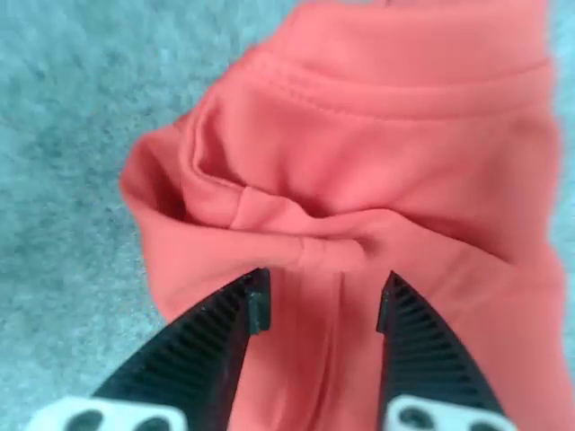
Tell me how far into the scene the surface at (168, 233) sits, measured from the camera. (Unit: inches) About 4.9 in
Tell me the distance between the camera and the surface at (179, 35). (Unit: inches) About 4.5 in
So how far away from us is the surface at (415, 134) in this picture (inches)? About 4.9 in
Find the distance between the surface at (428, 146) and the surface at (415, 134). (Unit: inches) About 0.2 in
